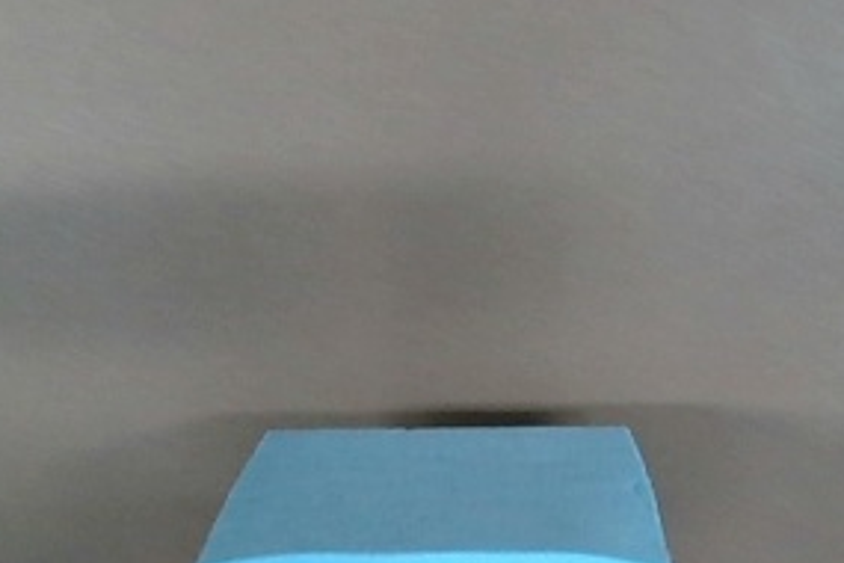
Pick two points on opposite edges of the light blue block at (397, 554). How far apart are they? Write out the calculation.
True span ~ 6.0 cm
Edge pixels: (202, 554), (664, 554)
Apparent span = 664 - 202 = 462 px
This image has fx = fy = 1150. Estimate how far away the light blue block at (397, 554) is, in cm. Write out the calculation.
Distance from the camera = focal length * true span / apparent span = 1150 * 6.0 / 462 = 14.9 cm
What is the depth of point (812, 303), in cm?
21.6
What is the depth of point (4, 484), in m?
0.228
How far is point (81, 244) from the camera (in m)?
0.223
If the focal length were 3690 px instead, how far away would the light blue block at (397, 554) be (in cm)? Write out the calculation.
Distance from the camera = focal length * true span / apparent span = 3690 * 6.0 / 462 = 47.9 cm
